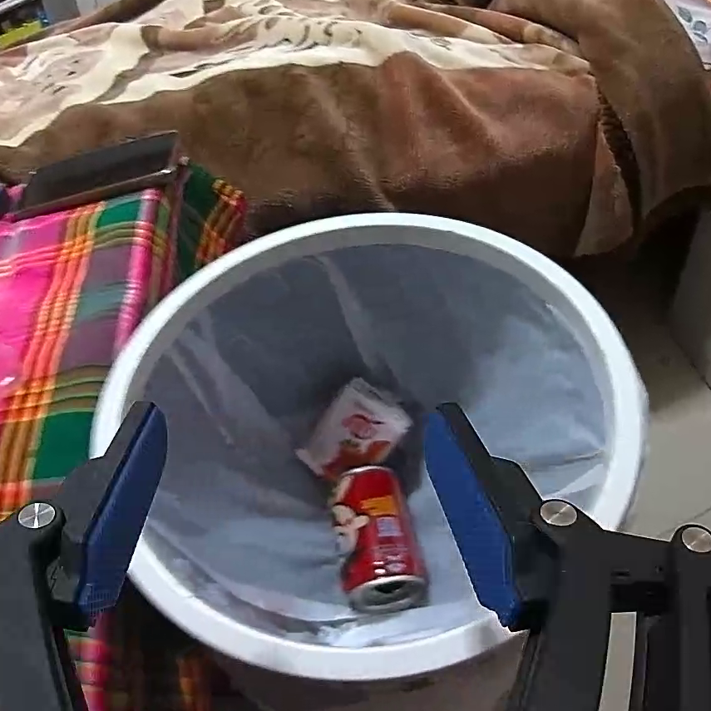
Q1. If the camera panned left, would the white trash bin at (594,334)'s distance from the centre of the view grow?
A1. Yes

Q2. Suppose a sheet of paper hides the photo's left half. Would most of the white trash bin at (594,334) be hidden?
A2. No

